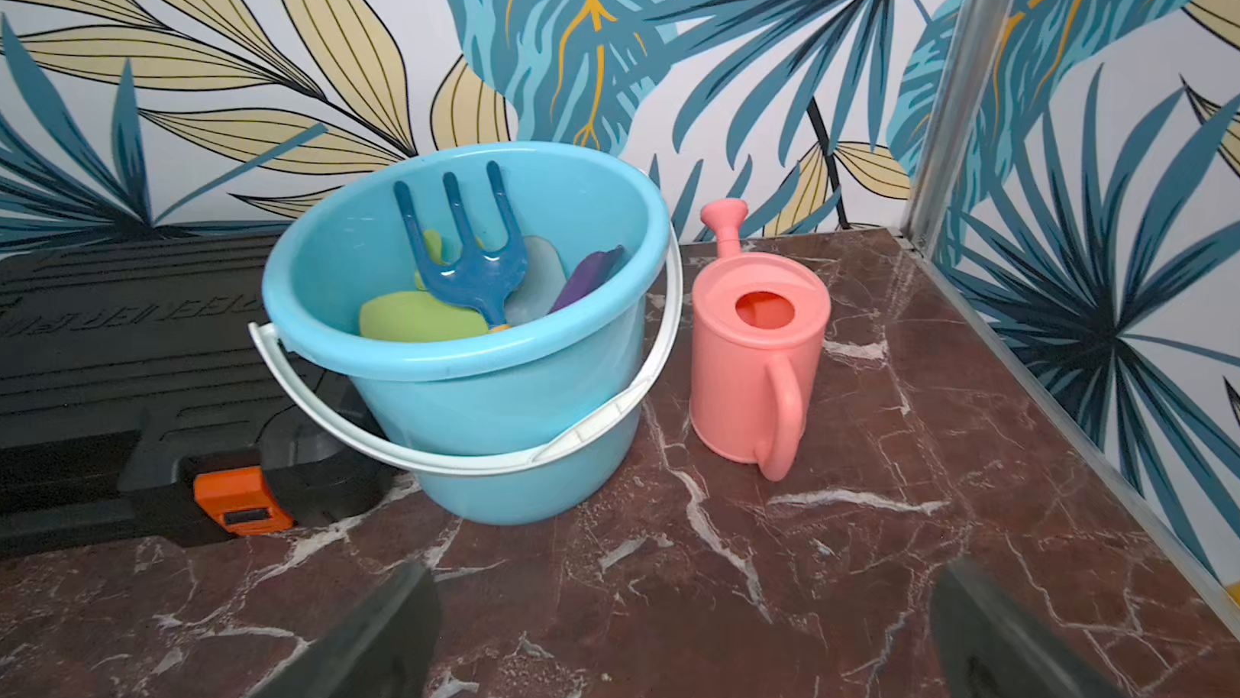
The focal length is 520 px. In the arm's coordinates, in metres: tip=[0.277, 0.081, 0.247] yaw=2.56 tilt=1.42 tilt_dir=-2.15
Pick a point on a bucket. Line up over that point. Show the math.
Bucket: at (504, 431)
Spot straight below the gripper: below the image
Error right in the image ≈ -0.097 m
Error up in the image ≈ 0.135 m
Image right, in the arm's axes = (cos(yaw), sin(yaw)) = (cos(2.56), sin(2.56)) = (-0.836, 0.549)
Image up, in the arm's axes = (-sin(yaw), cos(yaw)) = (-0.549, -0.836)
Move = error right × image right + error up × image up = -0.097 × (-0.836, 0.549) + 0.135 × (-0.549, -0.836) = (0.007, -0.166) m
New position = tip + move = (0.277, 0.081) + (0.007, -0.166) = (0.284, -0.085) m
Length of the move = √(0.007² + (-0.166)²) = 0.166 m
Lined up before moving (within 0.02 m)? 0.166 ≥ 0.02, so no
